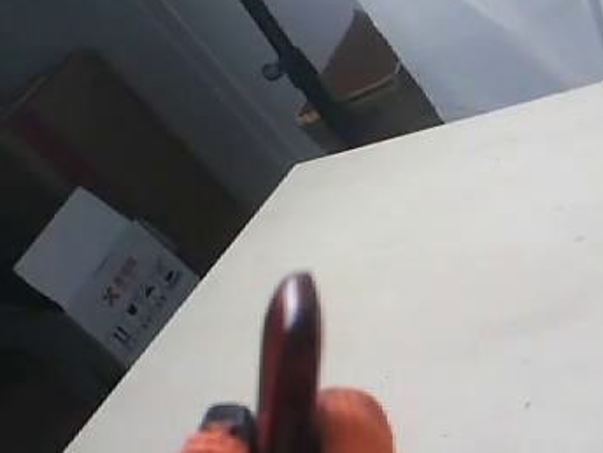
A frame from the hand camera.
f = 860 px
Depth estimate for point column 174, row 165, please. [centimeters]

Its depth is about 176.5 centimeters.

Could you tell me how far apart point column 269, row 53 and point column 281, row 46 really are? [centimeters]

Roughly 56.0 centimeters.

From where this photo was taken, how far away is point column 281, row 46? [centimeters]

Roughly 87.4 centimeters.

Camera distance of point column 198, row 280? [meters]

About 1.624 meters.

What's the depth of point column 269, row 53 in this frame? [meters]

The camera is 1.424 meters from point column 269, row 53.

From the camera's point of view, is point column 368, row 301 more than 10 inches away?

Yes

